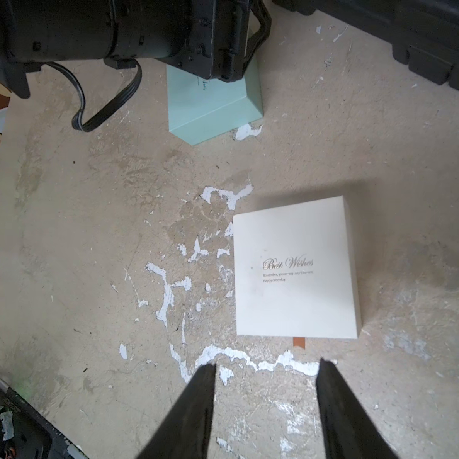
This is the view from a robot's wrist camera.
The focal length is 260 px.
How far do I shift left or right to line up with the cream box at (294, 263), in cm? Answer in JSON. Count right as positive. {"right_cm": 2.2}
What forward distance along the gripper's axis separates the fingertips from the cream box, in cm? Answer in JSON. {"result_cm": 10.1}
